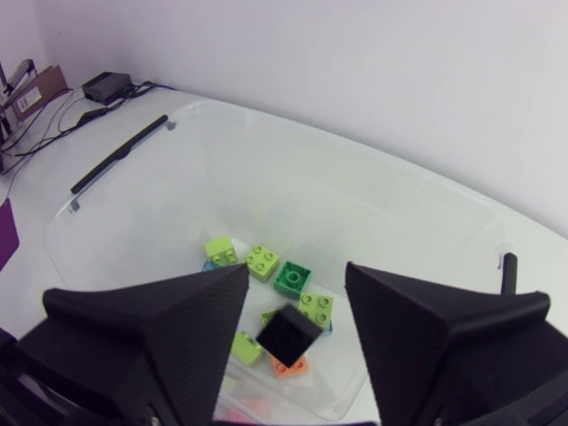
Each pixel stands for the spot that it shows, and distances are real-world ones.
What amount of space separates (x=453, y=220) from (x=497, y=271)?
5.5cm

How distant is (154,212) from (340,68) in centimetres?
36.2

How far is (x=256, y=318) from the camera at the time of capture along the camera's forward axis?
0.907 feet

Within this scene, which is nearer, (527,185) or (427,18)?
(427,18)

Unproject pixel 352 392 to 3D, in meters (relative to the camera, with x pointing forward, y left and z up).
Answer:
(0.220, -0.065, -0.181)

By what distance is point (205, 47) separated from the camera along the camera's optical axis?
0.511 metres

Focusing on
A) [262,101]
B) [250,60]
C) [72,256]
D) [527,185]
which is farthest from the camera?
[262,101]

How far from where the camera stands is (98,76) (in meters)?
0.736

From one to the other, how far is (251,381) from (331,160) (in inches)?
8.86

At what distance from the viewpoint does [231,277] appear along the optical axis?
0.096 metres

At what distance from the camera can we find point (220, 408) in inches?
8.42

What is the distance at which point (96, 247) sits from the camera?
183 mm

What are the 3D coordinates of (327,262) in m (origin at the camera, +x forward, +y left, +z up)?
(0.266, -0.043, -0.050)

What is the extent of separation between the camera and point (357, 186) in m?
0.189

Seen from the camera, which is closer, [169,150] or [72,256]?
[72,256]

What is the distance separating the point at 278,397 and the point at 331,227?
0.583 feet

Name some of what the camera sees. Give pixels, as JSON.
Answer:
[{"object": "loose brick", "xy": [286, 337]}]

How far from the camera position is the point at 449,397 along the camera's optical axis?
4.1 cm
